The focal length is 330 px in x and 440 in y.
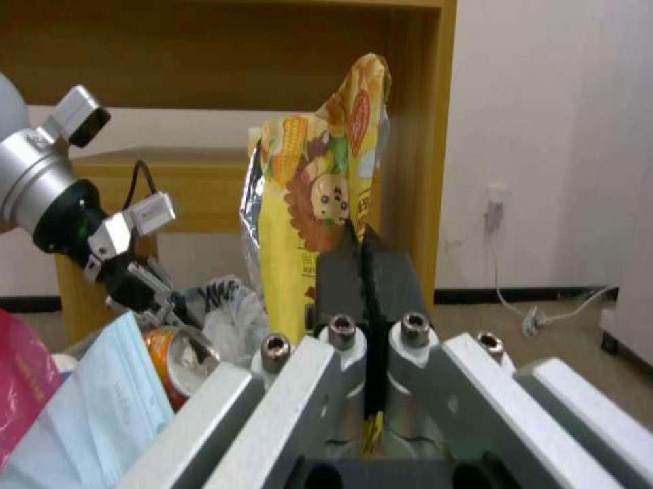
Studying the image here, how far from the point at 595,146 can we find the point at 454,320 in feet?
2.371

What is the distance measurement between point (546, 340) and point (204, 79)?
4.263 ft

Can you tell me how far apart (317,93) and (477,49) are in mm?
675

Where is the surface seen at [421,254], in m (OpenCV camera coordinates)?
(0.185, 0.014, 0.650)

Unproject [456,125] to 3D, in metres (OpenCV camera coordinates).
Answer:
(0.483, -0.336, 1.229)

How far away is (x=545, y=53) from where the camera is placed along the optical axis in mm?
1172

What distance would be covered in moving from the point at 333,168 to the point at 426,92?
1.733 ft

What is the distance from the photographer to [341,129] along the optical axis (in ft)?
0.520

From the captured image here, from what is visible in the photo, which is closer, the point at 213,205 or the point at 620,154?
the point at 213,205

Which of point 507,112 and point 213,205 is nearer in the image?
point 213,205

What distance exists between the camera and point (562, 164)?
1258 mm

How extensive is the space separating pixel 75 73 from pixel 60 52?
0.141 feet

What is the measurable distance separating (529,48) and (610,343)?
82.2 cm

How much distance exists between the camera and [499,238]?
1337mm

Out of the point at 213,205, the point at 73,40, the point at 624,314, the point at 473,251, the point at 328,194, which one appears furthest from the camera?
the point at 473,251

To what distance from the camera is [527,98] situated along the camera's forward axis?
1207 millimetres

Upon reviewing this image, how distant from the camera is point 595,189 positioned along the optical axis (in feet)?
4.185

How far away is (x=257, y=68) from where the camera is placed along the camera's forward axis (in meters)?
0.854

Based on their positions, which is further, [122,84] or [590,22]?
[590,22]

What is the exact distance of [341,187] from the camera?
156mm

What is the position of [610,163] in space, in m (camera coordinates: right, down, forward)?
(1.083, -0.235, 1.251)

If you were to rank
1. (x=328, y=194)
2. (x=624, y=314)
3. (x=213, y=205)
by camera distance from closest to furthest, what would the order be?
(x=328, y=194) < (x=213, y=205) < (x=624, y=314)

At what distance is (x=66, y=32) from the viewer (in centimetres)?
79.2
